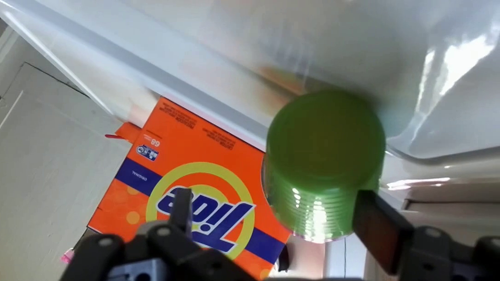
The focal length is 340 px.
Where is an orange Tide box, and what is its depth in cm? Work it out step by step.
Position in the image: (188, 147)
Endpoints: (123, 161), (281, 247)
Span in the image = √((281 − 123)² + (247 − 161)²) = 180 px
True span ≈ 22.0 cm
Depth = focal length × true span / span in the image = 340 × 22.0 / 180 = 41.6 cm
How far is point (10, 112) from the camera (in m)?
1.34
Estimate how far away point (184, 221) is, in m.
0.13
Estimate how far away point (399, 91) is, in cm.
15.5
